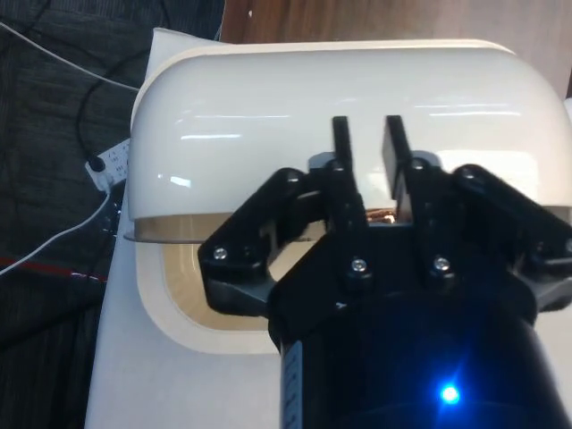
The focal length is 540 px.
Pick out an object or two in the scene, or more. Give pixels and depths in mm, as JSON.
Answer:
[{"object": "handle", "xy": [383, 216], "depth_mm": 333}]

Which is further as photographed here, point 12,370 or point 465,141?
point 12,370

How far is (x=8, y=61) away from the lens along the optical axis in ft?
4.621

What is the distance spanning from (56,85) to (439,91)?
128.2cm

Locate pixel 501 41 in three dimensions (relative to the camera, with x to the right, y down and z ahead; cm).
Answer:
(23.2, -19.8, 59.4)

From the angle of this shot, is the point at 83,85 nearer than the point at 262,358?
No

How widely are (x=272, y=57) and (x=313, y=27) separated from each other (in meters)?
0.249

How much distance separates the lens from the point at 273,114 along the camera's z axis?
35.6 centimetres

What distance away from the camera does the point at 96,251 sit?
141.8 cm

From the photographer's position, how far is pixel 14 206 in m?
1.422

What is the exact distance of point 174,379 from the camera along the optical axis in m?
0.612

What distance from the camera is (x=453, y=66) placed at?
14.45 inches

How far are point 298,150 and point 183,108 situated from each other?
8.3 cm

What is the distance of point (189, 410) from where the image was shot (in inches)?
24.06

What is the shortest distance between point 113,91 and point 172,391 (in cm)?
99.6

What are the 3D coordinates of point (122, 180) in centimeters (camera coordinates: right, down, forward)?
(-41.7, -10.9, 138.0)

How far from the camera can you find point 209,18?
1358 mm

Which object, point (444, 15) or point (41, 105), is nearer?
point (444, 15)
